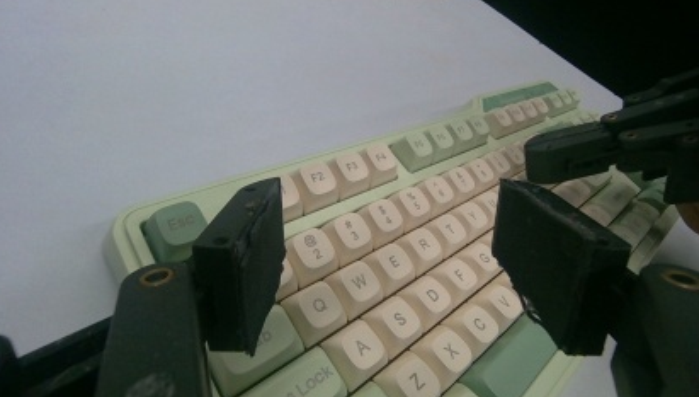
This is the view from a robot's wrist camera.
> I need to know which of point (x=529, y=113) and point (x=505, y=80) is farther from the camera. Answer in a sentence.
Between point (x=529, y=113) and point (x=505, y=80), the one lying at greater depth is point (x=505, y=80).
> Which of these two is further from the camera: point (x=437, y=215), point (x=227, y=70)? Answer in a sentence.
Checking point (x=437, y=215) against point (x=227, y=70), the farther from the camera turns out to be point (x=227, y=70).
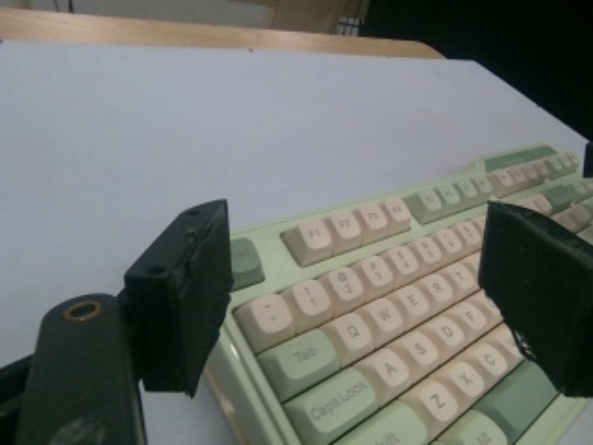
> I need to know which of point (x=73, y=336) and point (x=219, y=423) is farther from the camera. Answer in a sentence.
Between point (x=73, y=336) and point (x=219, y=423), the one lying at greater depth is point (x=219, y=423).
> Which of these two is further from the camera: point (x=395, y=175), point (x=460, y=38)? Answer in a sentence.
Checking point (x=395, y=175) against point (x=460, y=38), the farther from the camera turns out to be point (x=460, y=38).
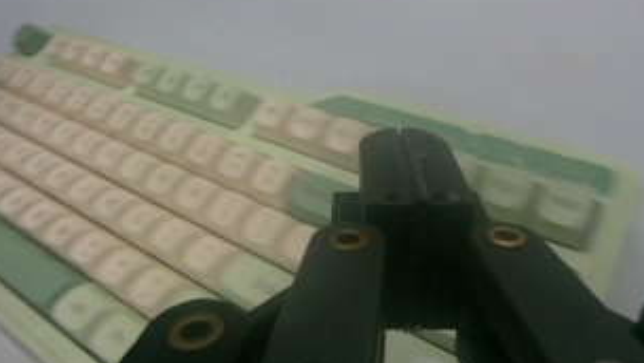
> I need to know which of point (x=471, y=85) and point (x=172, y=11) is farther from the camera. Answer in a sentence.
Between point (x=471, y=85) and point (x=172, y=11), the one lying at greater depth is point (x=172, y=11).
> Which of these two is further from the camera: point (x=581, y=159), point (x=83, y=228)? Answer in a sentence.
Checking point (x=581, y=159) against point (x=83, y=228), the farther from the camera turns out to be point (x=83, y=228).
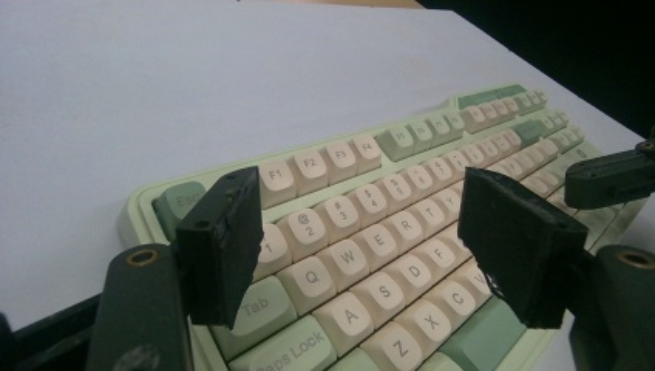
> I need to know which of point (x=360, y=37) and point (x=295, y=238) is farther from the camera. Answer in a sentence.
Between point (x=360, y=37) and point (x=295, y=238), the one lying at greater depth is point (x=360, y=37).
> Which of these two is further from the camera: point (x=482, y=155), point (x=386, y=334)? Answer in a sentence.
Checking point (x=482, y=155) against point (x=386, y=334), the farther from the camera turns out to be point (x=482, y=155).
